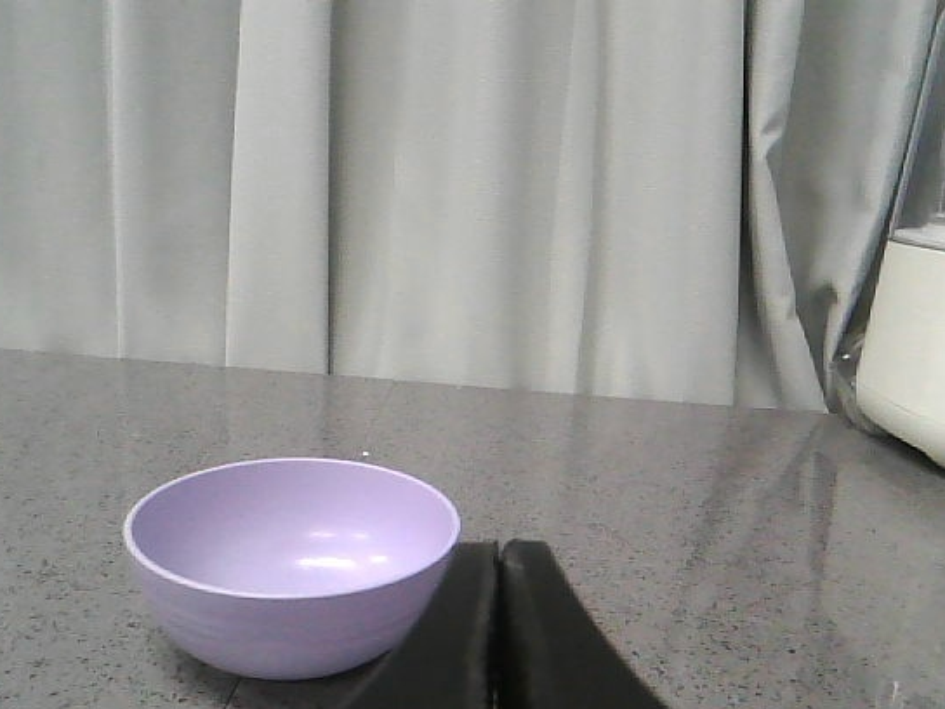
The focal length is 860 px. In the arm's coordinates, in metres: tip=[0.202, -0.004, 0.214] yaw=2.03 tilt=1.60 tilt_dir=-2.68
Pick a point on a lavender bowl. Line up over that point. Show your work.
Lavender bowl: at (285, 569)
Going straight down, the gripper lands: below the image
Error right in the image ≈ -0.077 m
Error up in the image ≈ 0.247 m
Image right, in the arm's axes = (cos(yaw), sin(yaw)) = (cos(2.03), sin(2.03)) = (-0.443, 0.896)
Image up, in the arm's axes = (-sin(yaw), cos(yaw)) = (-0.896, -0.443)
Move = error right × image right + error up × image up = -0.077 × (-0.443, 0.896) + 0.247 × (-0.896, -0.443) = (-0.187, -0.178) m
Goal = tip + move = (0.202, -0.004) + (-0.187, -0.178) = (0.015, -0.182) m
Length of the move = √((-0.187)² + (-0.178)²) = 0.258 m
Lined up before the move (within 0.02 m)? 0.258 ≥ 0.02, so no
